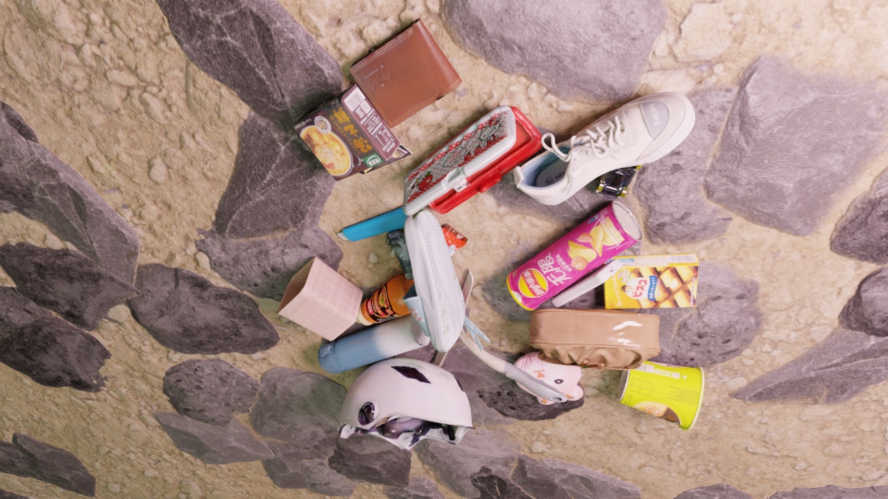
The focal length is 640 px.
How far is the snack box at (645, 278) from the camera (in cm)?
99.9
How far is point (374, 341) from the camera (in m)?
1.127
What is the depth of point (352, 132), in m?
0.865
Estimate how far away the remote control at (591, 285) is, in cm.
98.2
